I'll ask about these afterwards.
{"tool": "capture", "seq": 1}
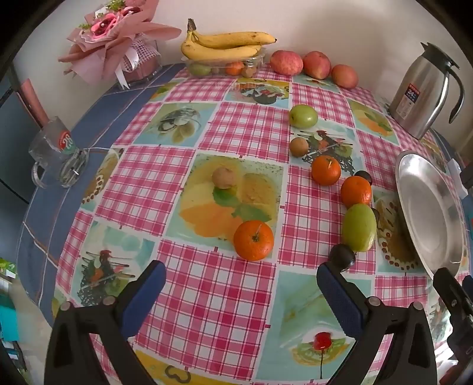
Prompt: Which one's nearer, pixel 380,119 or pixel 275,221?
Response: It's pixel 275,221.

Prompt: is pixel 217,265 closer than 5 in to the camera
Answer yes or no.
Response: No.

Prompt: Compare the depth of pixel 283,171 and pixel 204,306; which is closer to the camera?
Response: Pixel 204,306 sits closer.

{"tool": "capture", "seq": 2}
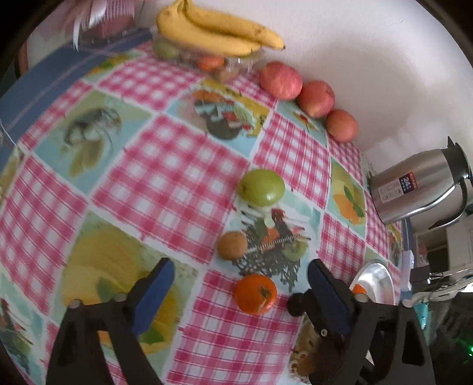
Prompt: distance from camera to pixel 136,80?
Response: Looks like 6.8 in.

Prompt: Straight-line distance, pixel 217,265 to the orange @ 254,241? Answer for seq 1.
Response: 1.9 in

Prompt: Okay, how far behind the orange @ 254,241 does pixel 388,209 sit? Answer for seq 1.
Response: Pixel 388,209 is 1.5 in farther back.

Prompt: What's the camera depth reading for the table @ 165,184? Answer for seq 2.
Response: Looks like 6.3 in.

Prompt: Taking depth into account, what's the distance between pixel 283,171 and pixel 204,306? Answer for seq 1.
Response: It's about 7.0 in.

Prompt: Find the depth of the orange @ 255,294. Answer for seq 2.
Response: Looks like 5.2 in.

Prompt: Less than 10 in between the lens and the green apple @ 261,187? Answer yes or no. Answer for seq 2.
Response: Yes.

